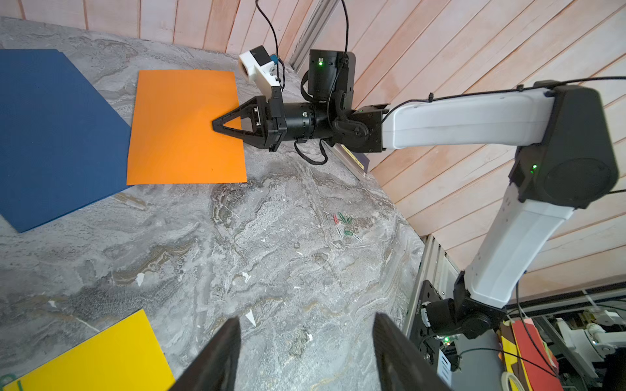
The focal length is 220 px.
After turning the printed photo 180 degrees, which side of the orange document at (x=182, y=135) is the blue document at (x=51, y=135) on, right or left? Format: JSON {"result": "right"}
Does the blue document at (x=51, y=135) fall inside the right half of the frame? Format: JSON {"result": "no"}
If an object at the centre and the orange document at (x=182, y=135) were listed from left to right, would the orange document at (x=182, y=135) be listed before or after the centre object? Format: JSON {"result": "before"}
